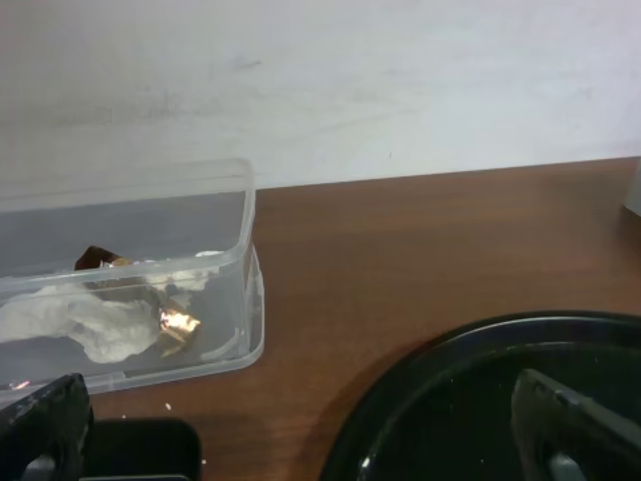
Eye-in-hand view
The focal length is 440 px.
(1) Give the depth of the point at (593, 102) relative to the camera.
Solution: 61.0 centimeters
(2) Give the depth of the point at (50, 412) relative to the camera.
Solution: 7.9 centimeters
(3) Give the depth of the point at (208, 412) relative to the camera.
Solution: 29.7 centimeters
